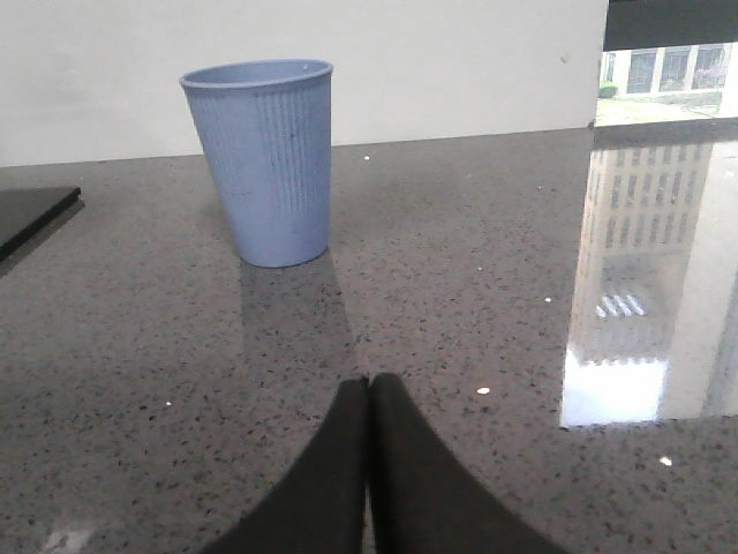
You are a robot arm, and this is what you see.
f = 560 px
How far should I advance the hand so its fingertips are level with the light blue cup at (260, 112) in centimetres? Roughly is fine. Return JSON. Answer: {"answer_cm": 19}
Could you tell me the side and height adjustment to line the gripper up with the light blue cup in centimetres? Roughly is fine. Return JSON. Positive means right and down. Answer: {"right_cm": -5, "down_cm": -4}
